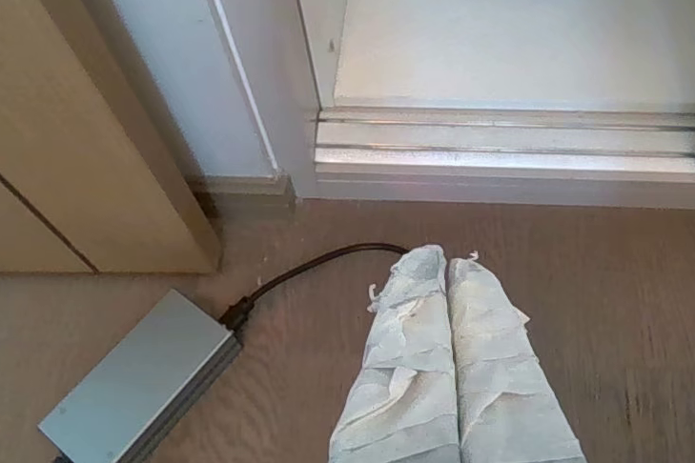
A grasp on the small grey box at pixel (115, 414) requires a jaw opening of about 10.8 cm.
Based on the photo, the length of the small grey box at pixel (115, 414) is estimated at 20.6 cm.
